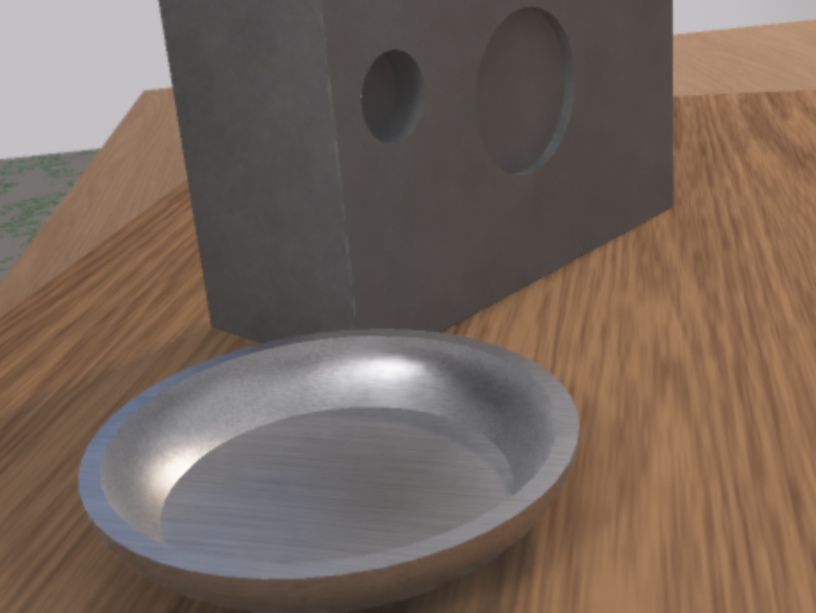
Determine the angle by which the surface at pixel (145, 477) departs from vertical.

44°

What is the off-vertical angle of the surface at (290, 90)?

0°

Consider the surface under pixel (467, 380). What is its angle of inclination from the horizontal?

56°

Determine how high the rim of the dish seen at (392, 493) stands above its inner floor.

1.3 centimeters

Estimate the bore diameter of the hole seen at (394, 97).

2.2 centimeters

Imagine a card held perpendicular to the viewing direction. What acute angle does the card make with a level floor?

68°

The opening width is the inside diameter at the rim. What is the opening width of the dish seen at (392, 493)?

8.5 centimeters

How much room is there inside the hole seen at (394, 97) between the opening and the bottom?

0.9 centimeters

